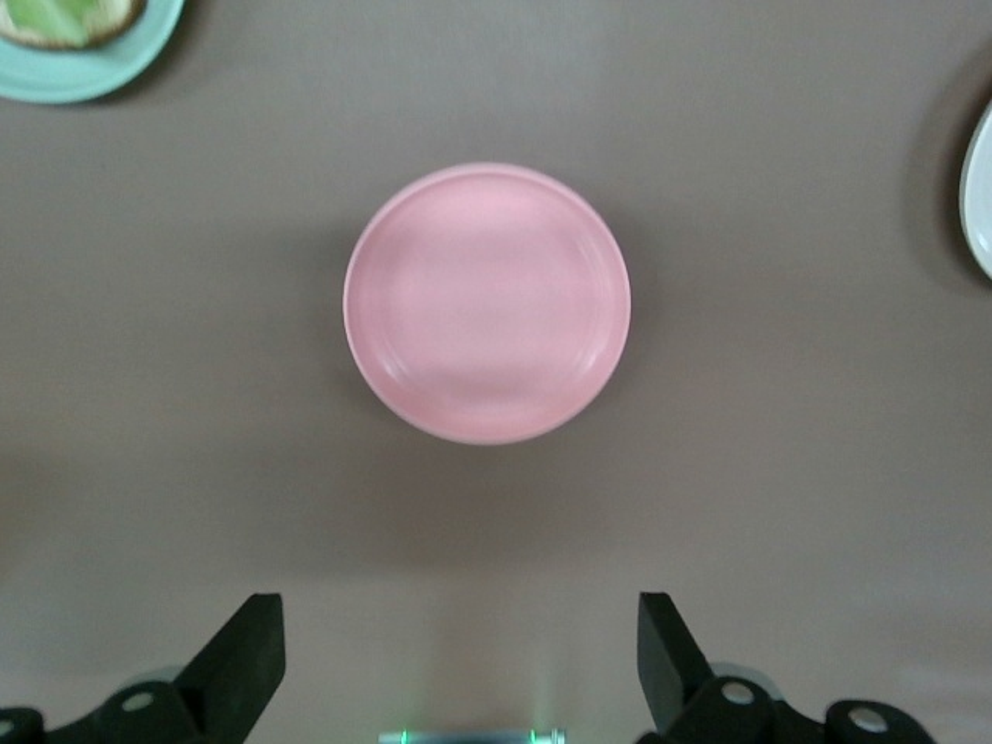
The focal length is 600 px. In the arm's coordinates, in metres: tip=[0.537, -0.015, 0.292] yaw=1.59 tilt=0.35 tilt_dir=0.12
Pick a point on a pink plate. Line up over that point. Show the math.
Pink plate: at (487, 287)
Going straight down, the gripper lands at: (468, 293)
Gap right in the picture ≈ 0.014 m
Gap up in the picture ≈ 0.004 m
Picture right, in the arm's axes = (cos(yaw), sin(yaw)) = (cos(1.59), sin(1.59)) = (-0.019, 1.000)
Picture up, in the arm's axes = (-sin(yaw), cos(yaw)) = (-1.000, -0.019)
Move = gap right × picture right + gap up × picture up = 0.014 × (-0.019, 1.000) + 0.004 × (-1.000, -0.019) = (-0.004, 0.014) m
Target = tip + move = (0.537, -0.015) + (-0.004, 0.014) = (0.533, -0.001) m
Distance to move = √((-0.004)² + 0.014²) = 0.015 m
Already lined up (within 0.02 m)? 0.015 < 0.02, so yes
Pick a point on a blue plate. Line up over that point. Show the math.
Blue plate: at (36, 76)
Going straight down, the gripper lands at: (468, 293)
Gap right in the picture ≈ -0.249 m
Gap up in the picture ≈ 0.144 m
Picture right, in the arm's axes = (cos(yaw), sin(yaw)) = (cos(1.59), sin(1.59)) = (-0.019, 1.000)
Picture up, in the arm's axes = (-sin(yaw), cos(yaw)) = (-1.000, -0.019)
Move = gap right × picture right + gap up × picture up = -0.249 × (-0.019, 1.000) + 0.144 × (-1.000, -0.019) = (-0.139, -0.252) m
Target = tip + move = (0.537, -0.015) + (-0.139, -0.252) = (0.398, -0.267) m
Distance to move = √((-0.139)² + (-0.252)²) = 0.288 m
Already lined up (within 0.02 m)? 0.288 ≥ 0.02, so no
